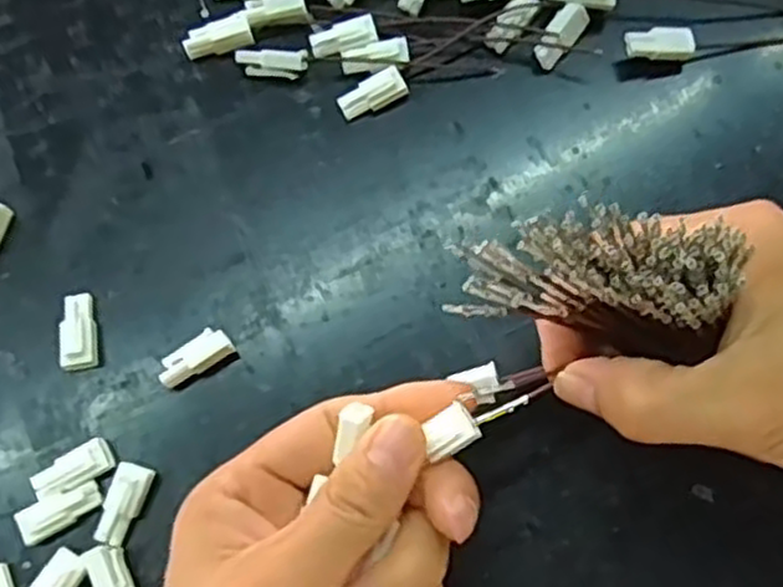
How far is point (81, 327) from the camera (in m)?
0.280
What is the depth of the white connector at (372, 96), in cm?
30.9
